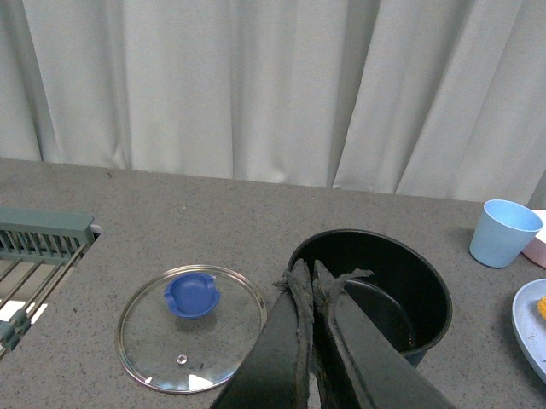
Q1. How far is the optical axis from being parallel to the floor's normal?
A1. 56 degrees

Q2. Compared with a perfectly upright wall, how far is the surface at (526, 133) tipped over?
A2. 0 degrees

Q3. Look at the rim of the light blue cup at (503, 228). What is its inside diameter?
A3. 70 millimeters

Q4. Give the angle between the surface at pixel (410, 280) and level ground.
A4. 85 degrees

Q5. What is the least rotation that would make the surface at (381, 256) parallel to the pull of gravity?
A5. 4 degrees

